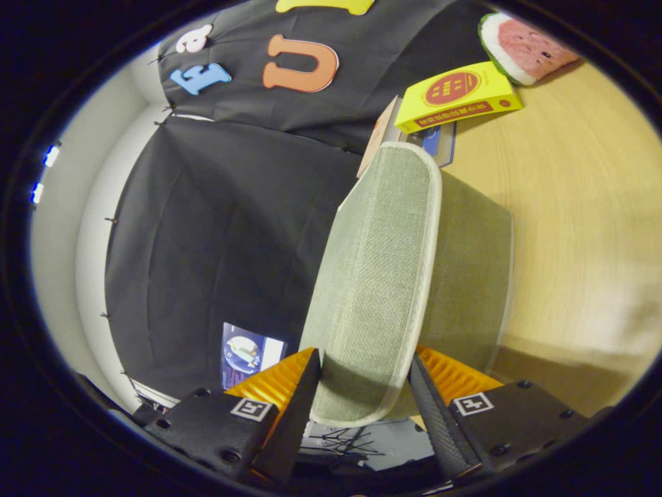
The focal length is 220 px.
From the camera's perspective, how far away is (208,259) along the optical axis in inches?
36.67

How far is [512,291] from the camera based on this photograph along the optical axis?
0.577 ft

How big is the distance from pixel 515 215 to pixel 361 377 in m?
0.260

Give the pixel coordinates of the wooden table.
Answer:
[576, 208]

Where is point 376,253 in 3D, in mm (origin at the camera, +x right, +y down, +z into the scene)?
(26, 3, 128)

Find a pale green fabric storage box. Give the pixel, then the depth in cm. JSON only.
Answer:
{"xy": [474, 276], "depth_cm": 16.2}

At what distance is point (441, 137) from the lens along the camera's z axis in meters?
0.345

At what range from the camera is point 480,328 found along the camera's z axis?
0.158 metres

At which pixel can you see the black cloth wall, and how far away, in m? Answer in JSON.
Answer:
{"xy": [218, 228], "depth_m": 0.926}

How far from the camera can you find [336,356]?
0.389 ft

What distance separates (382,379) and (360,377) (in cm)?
1.3

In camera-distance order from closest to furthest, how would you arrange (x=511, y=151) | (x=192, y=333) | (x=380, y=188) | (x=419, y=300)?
(x=419, y=300)
(x=380, y=188)
(x=511, y=151)
(x=192, y=333)

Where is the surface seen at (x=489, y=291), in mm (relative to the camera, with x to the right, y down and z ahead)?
(146, 46, 166)

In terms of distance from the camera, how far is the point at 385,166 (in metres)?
0.139

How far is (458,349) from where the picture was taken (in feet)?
0.488

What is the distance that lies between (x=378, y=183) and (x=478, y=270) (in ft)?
0.411

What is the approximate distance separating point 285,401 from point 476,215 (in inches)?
8.61

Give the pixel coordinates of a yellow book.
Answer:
(459,96)

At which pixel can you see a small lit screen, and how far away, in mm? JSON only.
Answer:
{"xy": [249, 353], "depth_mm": 819}

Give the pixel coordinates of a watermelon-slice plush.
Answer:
(521,43)

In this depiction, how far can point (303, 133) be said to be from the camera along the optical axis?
920mm

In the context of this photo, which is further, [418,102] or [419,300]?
[418,102]

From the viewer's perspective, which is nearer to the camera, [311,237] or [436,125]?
[436,125]
